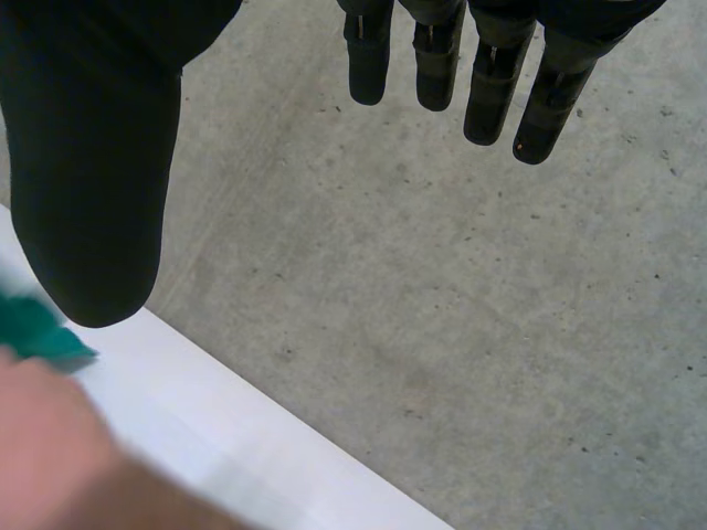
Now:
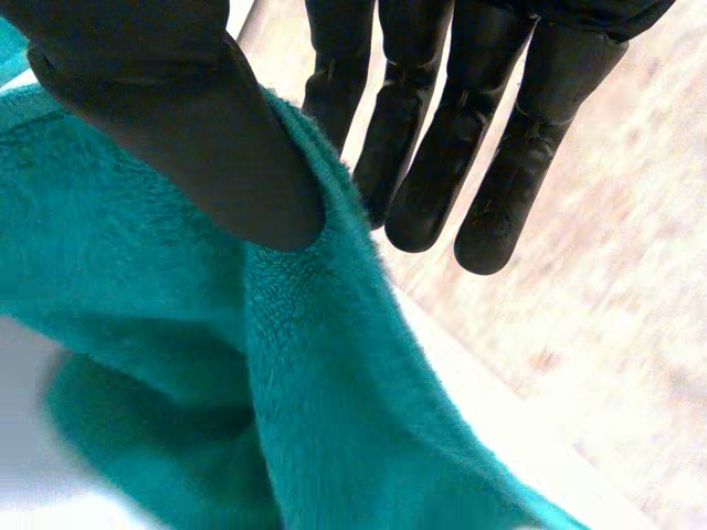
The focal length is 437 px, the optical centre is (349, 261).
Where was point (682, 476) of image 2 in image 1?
[388, 426]
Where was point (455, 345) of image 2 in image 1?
[210, 354]
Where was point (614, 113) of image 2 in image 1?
[315, 144]
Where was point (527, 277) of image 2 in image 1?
[264, 285]
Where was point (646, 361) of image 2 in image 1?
[357, 342]
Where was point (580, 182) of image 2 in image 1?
[296, 201]
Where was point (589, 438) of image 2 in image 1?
[325, 413]
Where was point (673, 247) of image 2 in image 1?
[364, 250]
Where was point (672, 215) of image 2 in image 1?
[361, 225]
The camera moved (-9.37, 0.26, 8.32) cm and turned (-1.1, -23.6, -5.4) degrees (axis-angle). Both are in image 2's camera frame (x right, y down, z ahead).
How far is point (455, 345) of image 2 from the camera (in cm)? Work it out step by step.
Same point in image 1: (210, 354)
Lens distortion: small
Corrected for the turn = (210, 354) rotated by (1.1, 23.6, 5.4) degrees = (387, 337)
Disparity in x = 387 - 455 = -68 px
Pixels from centre = 387 - 349 = 38 px
Depth = (focal length × move right - pixels from centre × move ahead) / disparity = (437 × (-9.37) - 38 × 8.32) / (-68) = (-4094.69 - 316.16) / (-68) = -4410.85 / (-68) = 64.9 cm
